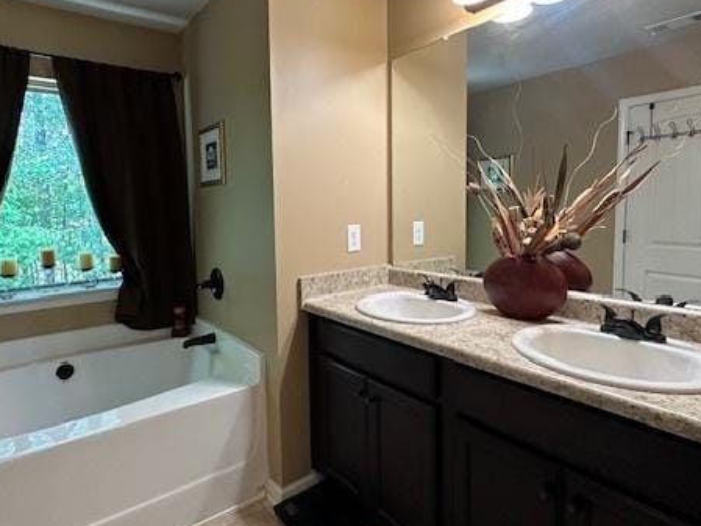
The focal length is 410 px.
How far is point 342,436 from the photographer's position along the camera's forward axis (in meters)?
1.76

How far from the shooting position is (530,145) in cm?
170

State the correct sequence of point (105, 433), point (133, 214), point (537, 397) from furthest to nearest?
1. point (133, 214)
2. point (105, 433)
3. point (537, 397)

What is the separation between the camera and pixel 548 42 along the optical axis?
159 centimetres

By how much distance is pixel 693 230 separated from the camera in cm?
136

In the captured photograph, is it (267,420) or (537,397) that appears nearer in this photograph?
(537,397)

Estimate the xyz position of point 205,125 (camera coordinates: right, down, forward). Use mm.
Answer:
(-795, -748, 2106)

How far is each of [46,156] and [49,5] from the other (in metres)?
0.78

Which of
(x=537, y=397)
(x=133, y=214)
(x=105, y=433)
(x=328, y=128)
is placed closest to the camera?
(x=537, y=397)

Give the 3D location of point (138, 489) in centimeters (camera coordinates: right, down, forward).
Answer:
(-81, 84, 153)

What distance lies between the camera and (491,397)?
1.20 metres

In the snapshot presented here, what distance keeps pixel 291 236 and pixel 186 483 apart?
42.3 inches

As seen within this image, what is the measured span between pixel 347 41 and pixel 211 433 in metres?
1.81

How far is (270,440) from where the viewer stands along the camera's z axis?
1881mm

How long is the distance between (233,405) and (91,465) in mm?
543

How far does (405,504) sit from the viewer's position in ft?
4.96

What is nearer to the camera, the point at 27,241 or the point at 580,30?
the point at 580,30

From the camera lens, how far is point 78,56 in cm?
200

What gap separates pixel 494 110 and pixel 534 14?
37 centimetres

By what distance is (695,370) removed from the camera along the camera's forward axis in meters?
1.13

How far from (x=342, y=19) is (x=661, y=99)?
1242mm

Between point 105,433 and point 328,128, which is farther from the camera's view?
point 328,128

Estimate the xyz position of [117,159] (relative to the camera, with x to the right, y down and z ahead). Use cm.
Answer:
(-130, -57, 212)
